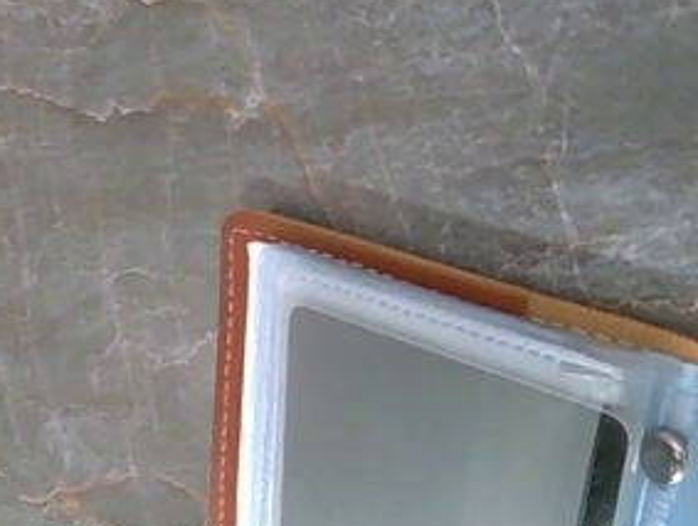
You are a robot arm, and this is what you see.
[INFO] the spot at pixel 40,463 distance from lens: 9.5 in
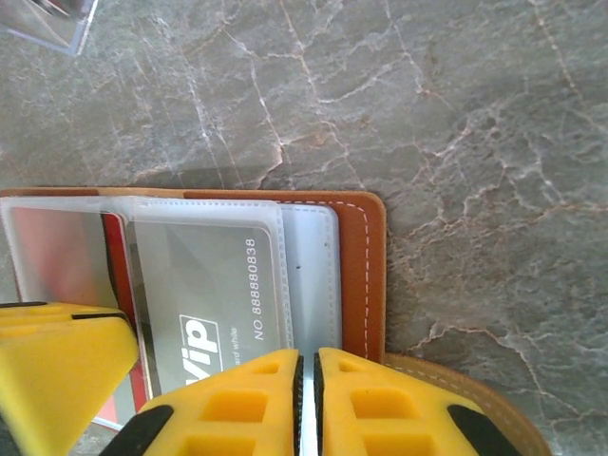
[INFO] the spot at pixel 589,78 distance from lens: 2.6 in
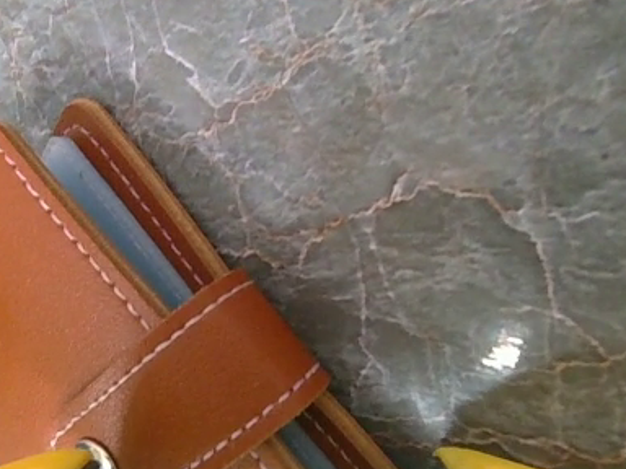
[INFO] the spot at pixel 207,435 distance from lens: 3.5 in
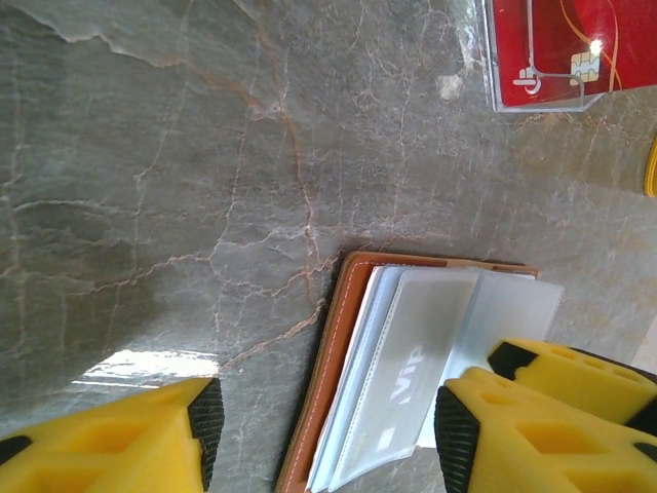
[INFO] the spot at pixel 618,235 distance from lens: 13.0 in
